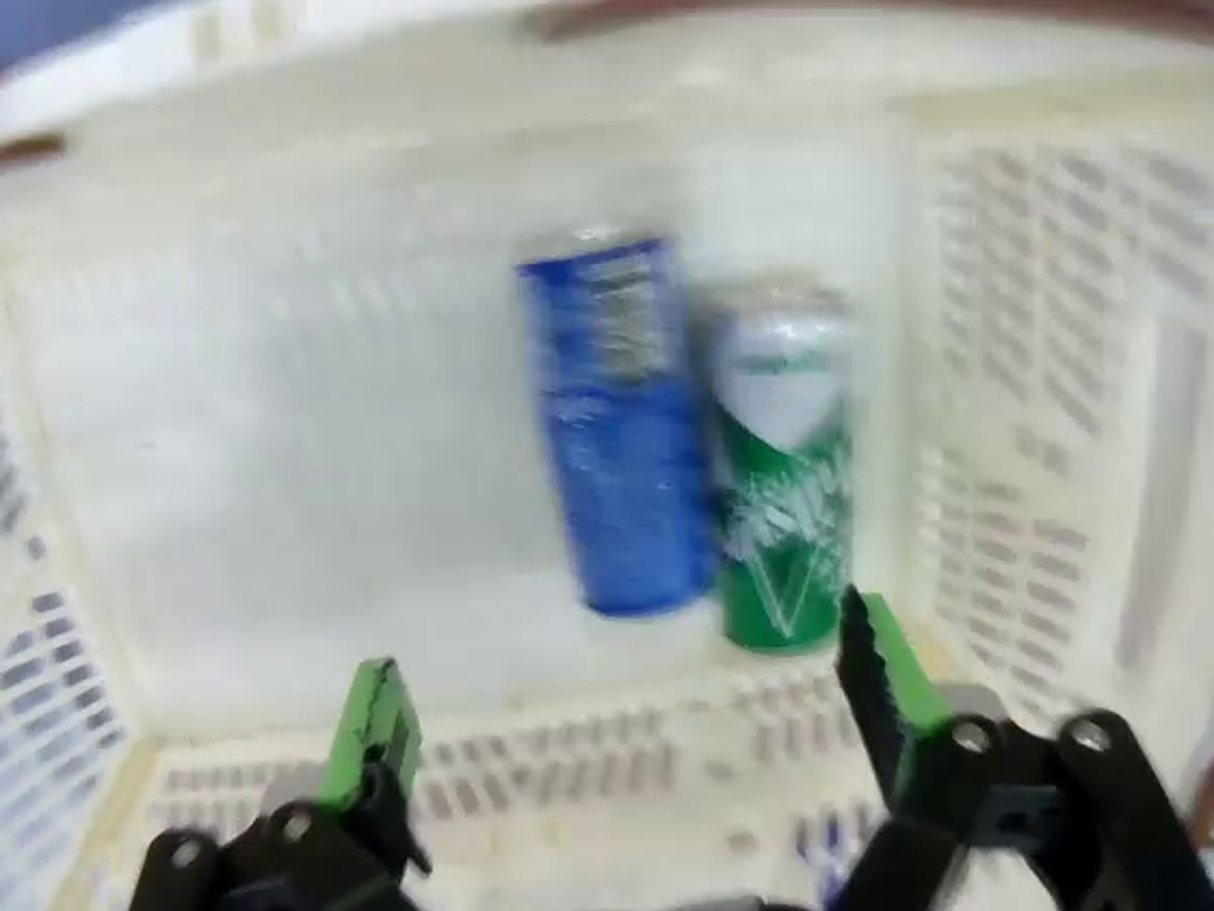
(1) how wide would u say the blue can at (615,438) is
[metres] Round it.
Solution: 0.06 metres
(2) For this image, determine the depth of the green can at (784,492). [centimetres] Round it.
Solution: 26 centimetres
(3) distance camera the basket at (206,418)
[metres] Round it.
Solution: 0.28 metres
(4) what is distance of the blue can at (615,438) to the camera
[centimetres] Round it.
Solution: 25 centimetres
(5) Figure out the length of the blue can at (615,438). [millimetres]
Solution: 137 millimetres
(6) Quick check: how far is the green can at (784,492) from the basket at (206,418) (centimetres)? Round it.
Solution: 22 centimetres
